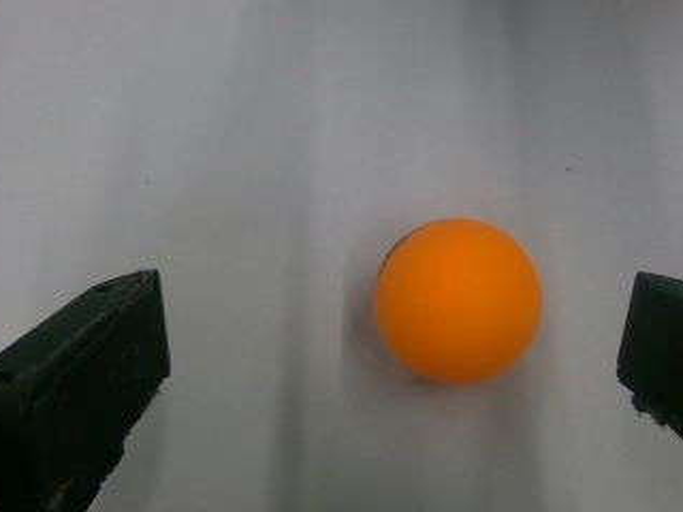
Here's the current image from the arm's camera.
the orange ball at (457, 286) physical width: 3.8 centimetres
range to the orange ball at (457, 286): 9.9 centimetres
